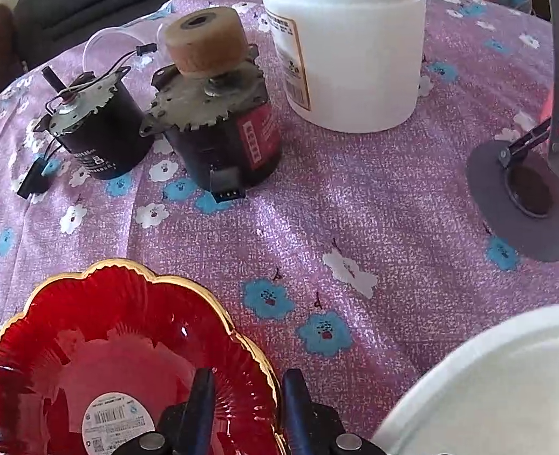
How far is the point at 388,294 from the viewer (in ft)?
0.460

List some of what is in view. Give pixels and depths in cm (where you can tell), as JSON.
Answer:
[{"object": "white plate", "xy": [546, 432]}, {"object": "phone stand", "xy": [524, 200]}, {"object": "white plastic tub", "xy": [352, 38], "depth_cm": 13.7}]

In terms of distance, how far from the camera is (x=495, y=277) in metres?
0.139

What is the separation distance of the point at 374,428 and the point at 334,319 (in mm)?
51

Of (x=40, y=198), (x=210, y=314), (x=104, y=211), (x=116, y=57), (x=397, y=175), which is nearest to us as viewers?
(x=210, y=314)

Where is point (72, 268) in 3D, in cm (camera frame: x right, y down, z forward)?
(-13.0, 2.1, 18.0)

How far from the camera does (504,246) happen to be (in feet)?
0.478

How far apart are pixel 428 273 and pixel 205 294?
0.331 feet

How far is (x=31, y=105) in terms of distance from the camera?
32.4cm

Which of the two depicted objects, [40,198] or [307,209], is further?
[40,198]

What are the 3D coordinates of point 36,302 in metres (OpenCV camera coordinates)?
(-0.122, 0.033, 0.132)

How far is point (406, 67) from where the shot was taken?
0.157 metres

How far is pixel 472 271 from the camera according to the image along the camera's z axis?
0.466 ft

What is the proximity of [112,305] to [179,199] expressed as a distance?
0.075 meters

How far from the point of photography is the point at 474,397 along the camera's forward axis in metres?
0.111

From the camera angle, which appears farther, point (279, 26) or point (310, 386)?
point (279, 26)

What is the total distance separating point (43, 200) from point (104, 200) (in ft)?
0.244

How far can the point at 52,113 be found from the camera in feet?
0.603
